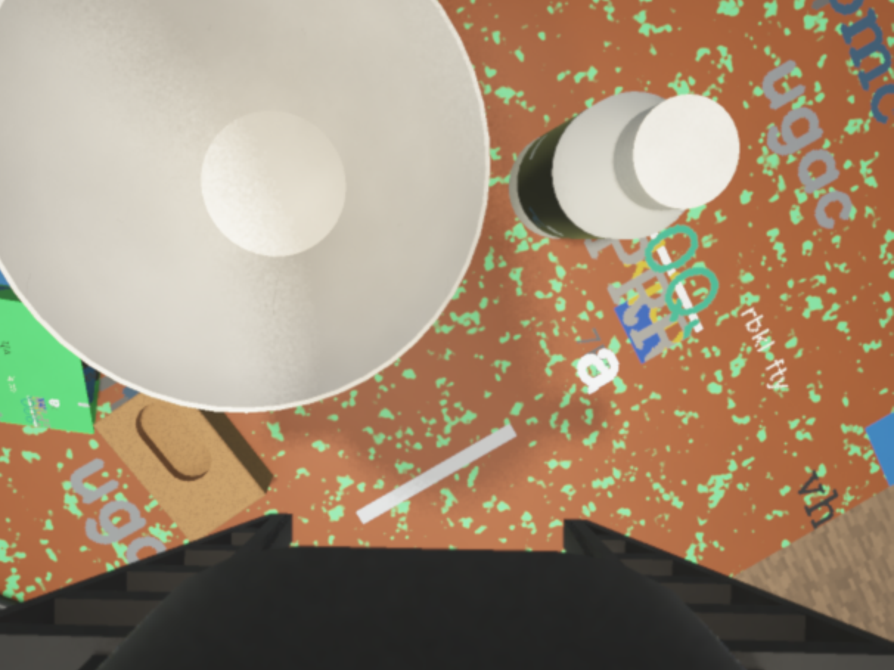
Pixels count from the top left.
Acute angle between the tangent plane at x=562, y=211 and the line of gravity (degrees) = 0
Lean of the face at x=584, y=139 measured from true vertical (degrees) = 26
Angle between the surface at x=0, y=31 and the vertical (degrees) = 21
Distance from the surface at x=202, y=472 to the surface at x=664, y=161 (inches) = 9
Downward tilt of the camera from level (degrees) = 78
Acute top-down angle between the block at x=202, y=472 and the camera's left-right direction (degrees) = 57
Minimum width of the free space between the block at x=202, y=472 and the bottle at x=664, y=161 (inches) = 6
